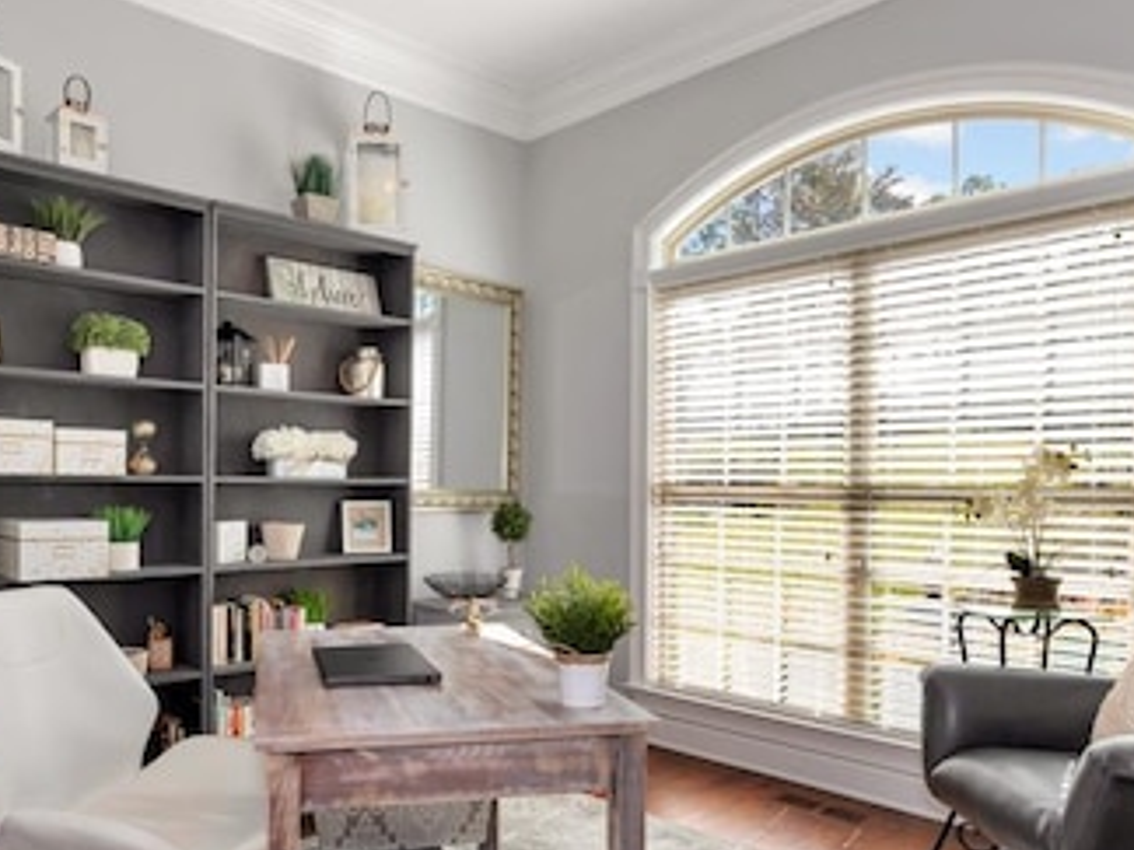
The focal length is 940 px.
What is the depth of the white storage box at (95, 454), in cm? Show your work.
Opposite edges: (53, 450), (128, 450)
Actual size ≈ 24.8 cm
Size in the image = 128 - 53 = 75 px
Distance from the camera = focal length × actual size / size in the image = 940 × 24.8 / 75 = 310.8 cm
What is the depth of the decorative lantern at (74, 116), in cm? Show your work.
Opposite edges: (78, 73), (78, 168)
Actual size ≈ 31.4 cm
Size in the image = 168 - 73 = 95 px
Distance from the camera = focal length × actual size / size in the image = 940 × 31.4 / 95 = 310.7 cm
